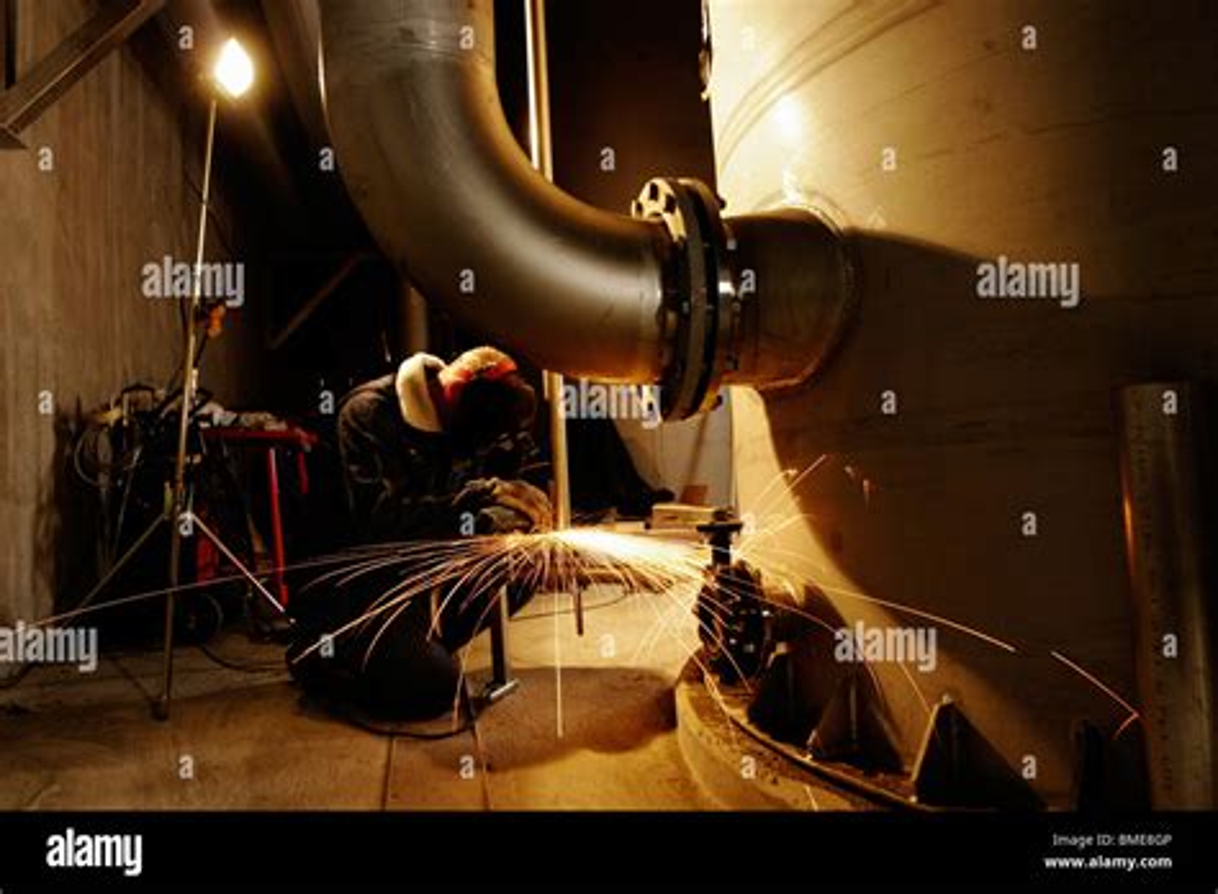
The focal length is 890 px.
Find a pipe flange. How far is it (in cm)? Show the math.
Location: (695, 296)
Edges: (687, 181), (700, 412)
Apparent size = √((700 − 687)² + (412 − 181)²) = 231 px
Actual size ≈ 44.9 cm
Depth = focal length × actual size / apparent size = 890 × 44.9 / 231 = 173.0 cm
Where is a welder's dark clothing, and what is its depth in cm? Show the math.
Location: (402, 512)
Edges: (373, 712), (399, 373)
Apparent size = √((399 − 373)² + (712 − 373)²) = 340 px
Actual size ≈ 93.4 cm
Depth = focal length × actual size / apparent size = 890 × 93.4 / 340 = 244.5 cm
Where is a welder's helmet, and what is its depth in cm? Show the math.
Location: (486, 396)
Edges: (468, 350), (502, 435)
Apparent size = √((502 − 468)² + (435 − 350)²) = 92 px
Actual size ≈ 25.1 cm
Depth = focal length × actual size / apparent size = 890 × 25.1 / 92 = 242.8 cm
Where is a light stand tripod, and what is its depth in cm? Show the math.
Location: (178, 497)
Edges: (158, 718), (229, 44)
Apparent size = √((229 − 158)² + (718 − 44)²) = 678 px
Actual size ≈ 190.2 cm
Depth = focal length × actual size / apparent size = 890 × 190.2 / 678 = 249.7 cm
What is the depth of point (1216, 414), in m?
1.385
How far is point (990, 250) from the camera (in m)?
1.526
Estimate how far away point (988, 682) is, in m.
1.535
